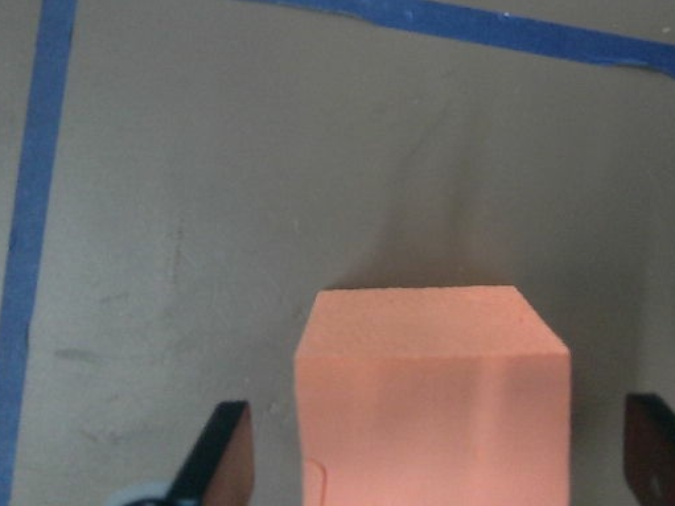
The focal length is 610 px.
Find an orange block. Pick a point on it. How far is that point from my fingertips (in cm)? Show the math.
Where the fingertips would meet: at (434, 412), depth: about 16.0 cm
Orange block: at (433, 390), depth: about 13.2 cm
Forward = object depth - fingertip depth = 13.2 - 16.0 = -2.8 cm
Right of the fingertips: about -0.2 cm
Down from the fingertips: about -1.5 cm
Total distance = sqrt(forward^2 + right^2 + down^2) = sqrt((-2.8)^2 + (-0.2)^2 + (-1.5)^2) = 3.2 cm
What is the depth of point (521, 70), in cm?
18.2
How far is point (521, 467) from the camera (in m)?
0.133
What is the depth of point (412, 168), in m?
0.184
